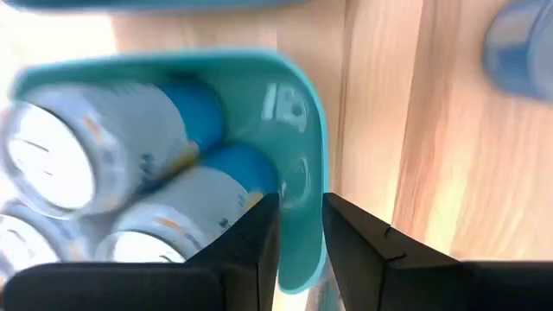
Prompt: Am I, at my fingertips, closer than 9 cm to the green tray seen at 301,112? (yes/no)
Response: no

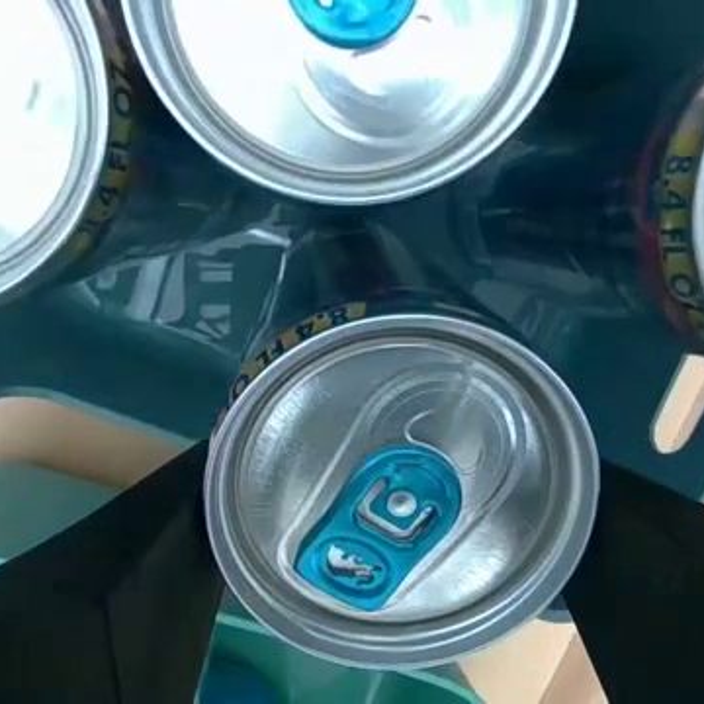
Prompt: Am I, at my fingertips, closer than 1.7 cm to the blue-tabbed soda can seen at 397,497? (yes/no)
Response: no

